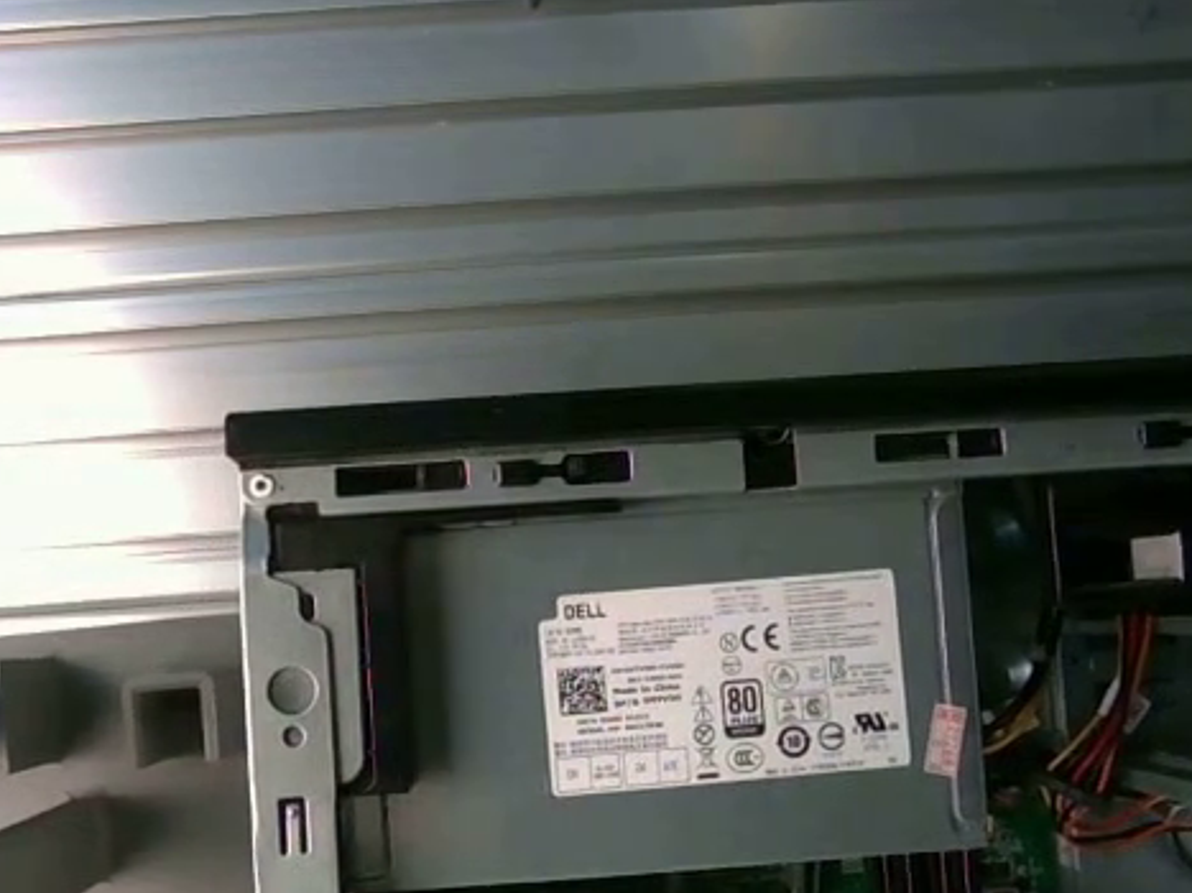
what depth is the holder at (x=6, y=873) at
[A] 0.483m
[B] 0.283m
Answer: B
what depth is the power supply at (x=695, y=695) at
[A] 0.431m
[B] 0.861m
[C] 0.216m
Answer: C
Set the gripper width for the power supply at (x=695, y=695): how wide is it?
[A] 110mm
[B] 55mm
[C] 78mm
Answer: C
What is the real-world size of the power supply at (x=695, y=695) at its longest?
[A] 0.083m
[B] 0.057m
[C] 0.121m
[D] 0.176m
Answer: C
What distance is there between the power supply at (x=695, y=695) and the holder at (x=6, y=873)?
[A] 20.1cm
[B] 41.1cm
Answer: A
